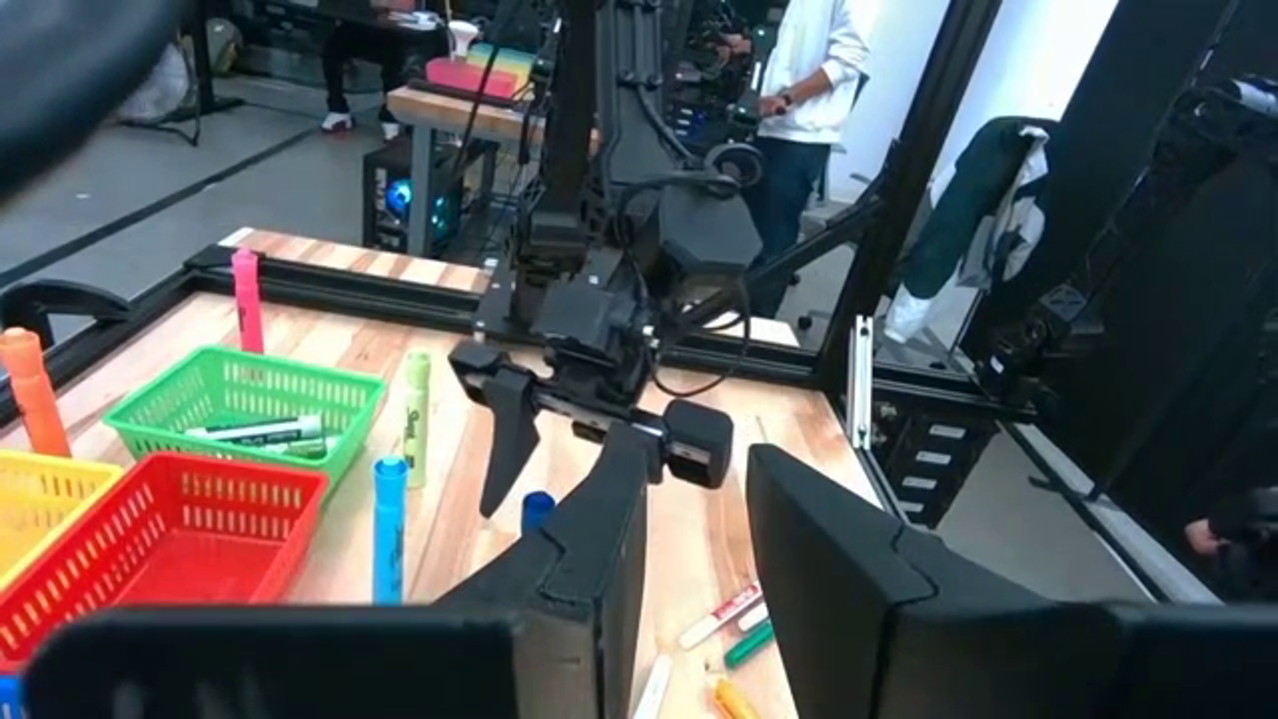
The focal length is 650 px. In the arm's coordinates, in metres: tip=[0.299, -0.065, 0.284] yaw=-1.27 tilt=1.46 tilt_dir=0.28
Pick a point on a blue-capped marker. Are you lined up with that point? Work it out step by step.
Blue-capped marker: pixel (388, 468)
Where the gripper would land, going straight down: below the picture
Gap right in the picture ≈ -0.127 m
Gap up in the picture ≈ 0.204 m
Picture right, in the arm's axes = (cos(yaw), sin(yaw)) = (cos(-1.27), sin(-1.27)) = (0.296, -0.955)
Picture up, in the arm's axes = (-sin(yaw), cos(yaw)) = (0.955, 0.296)
Move = gap right · picture right + gap up · picture up = -0.127 · (0.296, -0.955) + 0.204 · (0.955, 0.296) = (0.157, 0.182) m
New position = tip + move = (0.299, -0.065) + (0.157, 0.182) = (0.456, 0.117) m
Length of the move = √(0.157² + 0.182²) = 0.240 m
Lined up (within 0.02 m)? 0.240 ≥ 0.02, so no
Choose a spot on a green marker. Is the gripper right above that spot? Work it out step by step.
Green marker: pixel (755, 640)
Where the gripper would land, going straight down: below the picture
Gap right in the picture ≈ 0.114 m
Gap up in the picture ≈ 0.223 m
Picture right, in the arm's axes = (cos(yaw), sin(yaw)) = (cos(-1.27), sin(-1.27)) = (0.296, -0.955)
Picture up, in the arm's axes = (-sin(yaw), cos(yaw)) = (0.955, 0.296)
Move = gap right · picture right + gap up · picture up = 0.114 · (0.296, -0.955) + 0.223 · (0.955, 0.296) = (0.247, -0.043) m
New position = tip + move = (0.299, -0.065) + (0.247, -0.043) = (0.546, -0.108) m
Length of the move = √(0.247² + (-0.043)²) = 0.251 m
Lined up (within 0.02 m)? 0.251 ≥ 0.02, so no
